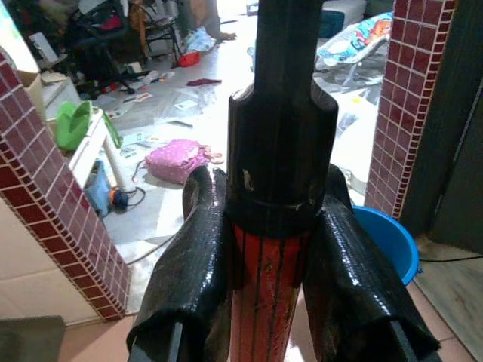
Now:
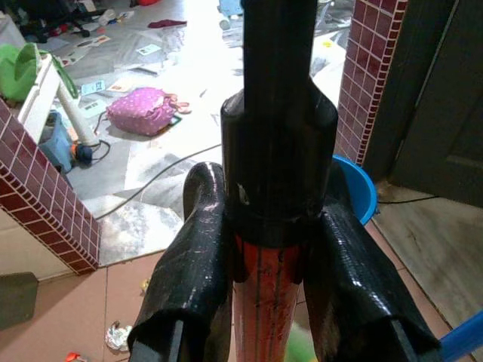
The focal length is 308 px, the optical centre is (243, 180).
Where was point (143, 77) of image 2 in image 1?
[179, 129]
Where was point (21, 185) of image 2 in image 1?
[65, 228]
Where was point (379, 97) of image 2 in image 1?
[414, 152]
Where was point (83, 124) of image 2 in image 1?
[122, 172]
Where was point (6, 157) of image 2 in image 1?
[56, 202]
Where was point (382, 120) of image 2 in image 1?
[418, 175]
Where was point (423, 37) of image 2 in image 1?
[458, 95]
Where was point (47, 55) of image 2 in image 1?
[99, 110]
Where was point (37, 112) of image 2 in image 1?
[85, 160]
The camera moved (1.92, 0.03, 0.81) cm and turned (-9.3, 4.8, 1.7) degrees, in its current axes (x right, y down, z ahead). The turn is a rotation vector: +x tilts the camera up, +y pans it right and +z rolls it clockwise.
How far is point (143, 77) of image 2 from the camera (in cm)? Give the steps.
Match in image 1: (179, 129)
Lens distortion: small
Corrected for the turn = (179, 129) rotated by (9.3, -4.8, -1.7) degrees = (146, 76)
Disparity in x = 146 − 143 = 3 px, too small to triangulate
Depth by eye ≈ 171.4 cm
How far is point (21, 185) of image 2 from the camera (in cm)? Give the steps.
Match in image 1: (65, 228)
Lens distortion: small
Corrected for the turn = (65, 228) rotated by (9.3, -4.8, -1.7) degrees = (32, 185)
Disparity in x = 32 − 21 = 11 px
Pixels from centre = 32 − 243 = -211 px
Depth = (focal length × move right − pixels from centre × move ahead) ÷ disparity = (308 × 1.92 − (-211) × 0.81) ÷ 11 = (591.36 − (-170.91)) ÷ 11 = 762.27 ÷ 11 = 69.3 cm
